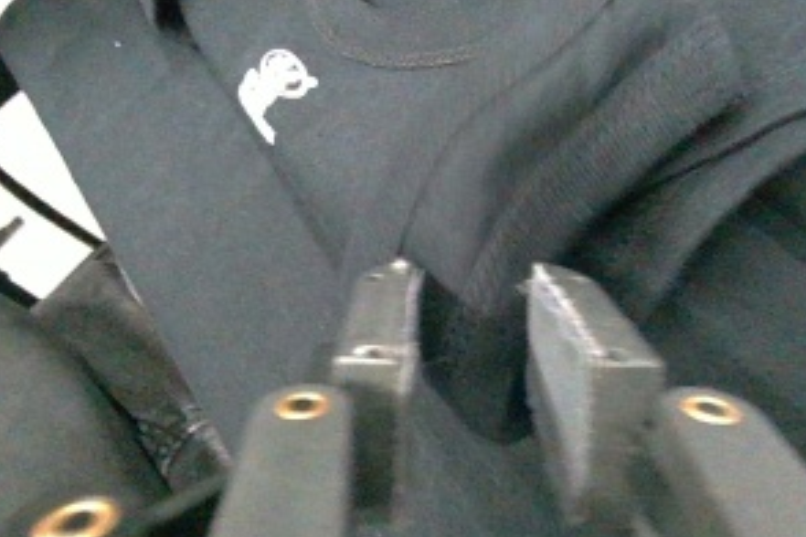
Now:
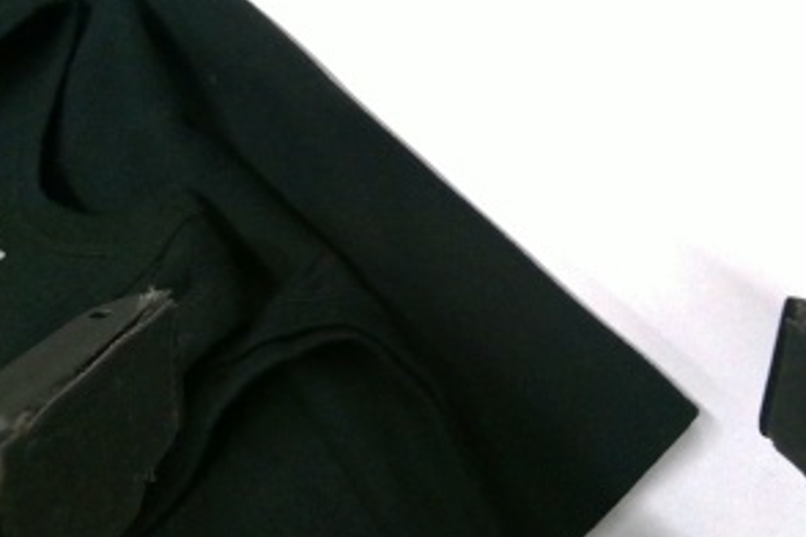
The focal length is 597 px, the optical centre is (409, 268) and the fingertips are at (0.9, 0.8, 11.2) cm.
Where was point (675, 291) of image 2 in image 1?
out of view
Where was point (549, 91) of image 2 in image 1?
out of view
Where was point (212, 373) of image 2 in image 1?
[673, 184]
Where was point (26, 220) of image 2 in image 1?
[339, 39]
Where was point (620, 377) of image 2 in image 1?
out of view
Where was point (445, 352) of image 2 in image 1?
out of view
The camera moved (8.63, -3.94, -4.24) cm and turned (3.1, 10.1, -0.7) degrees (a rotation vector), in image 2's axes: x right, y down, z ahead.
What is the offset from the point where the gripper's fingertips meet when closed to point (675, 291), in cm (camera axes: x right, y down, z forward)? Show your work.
Match in image 1: out of view, so can't triangulate
Estimated depth ≈ 17.1 cm
Right of the camera = (x - centre x) · depth / focal length = (675 - 409) · 17.1 / 597 = 7.6 cm
Down from the camera = (y - centre y) · depth / focal length = (291 - 268) · 17.1 / 597 = 0.7 cm
Offset = (right, down, depth) - fingertips = (7.6, 0.7, 17.1) - (0.9, 0.8, 11.2) = (6.7, -0.1, 5.9) cm
Is that point where the fingertips would close? no
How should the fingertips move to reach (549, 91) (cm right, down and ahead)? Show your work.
Match in image 1: out of view, so can't triangulate
Estimated depth ≈ 20.5 cm
Right of the camera = (x - centre x) · depth / focal length = (549 - 409) · 20.5 / 597 = 4.8 cm
Down from the camera = (y - centre y) · depth / focal length = (91 - 268) · 20.5 / 597 = -6.1 cm
Offset = (right, down, depth) - fingertips = (4.8, -6.1, 20.5) - (0.9, 0.8, 11.2) = (3.9, -6.9, 9.3) cm
Is that point where the fingertips would close? no
